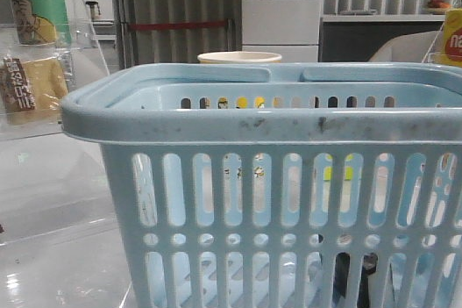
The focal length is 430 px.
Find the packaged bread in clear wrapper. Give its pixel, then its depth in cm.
(32, 91), 53.4 cm
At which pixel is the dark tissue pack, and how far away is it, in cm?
(363, 297), 32.7 cm
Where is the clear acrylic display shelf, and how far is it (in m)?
(37, 178), 0.665 m
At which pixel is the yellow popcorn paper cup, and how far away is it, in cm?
(237, 57), 68.1 cm
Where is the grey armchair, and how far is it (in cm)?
(424, 46), 166.1 cm
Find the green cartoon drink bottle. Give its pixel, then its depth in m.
(38, 20), 0.560 m
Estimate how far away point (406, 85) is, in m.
0.437
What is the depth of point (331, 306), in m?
0.323
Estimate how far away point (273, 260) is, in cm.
30.4
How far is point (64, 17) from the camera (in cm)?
58.3
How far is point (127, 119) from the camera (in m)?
0.240
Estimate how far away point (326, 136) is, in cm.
24.2
